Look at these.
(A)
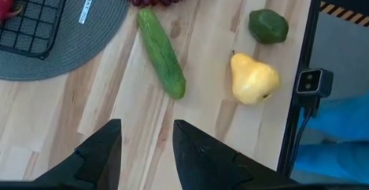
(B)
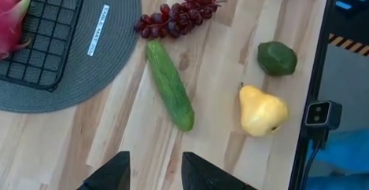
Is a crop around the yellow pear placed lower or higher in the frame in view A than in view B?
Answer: Higher
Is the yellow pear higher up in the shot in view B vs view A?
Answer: No
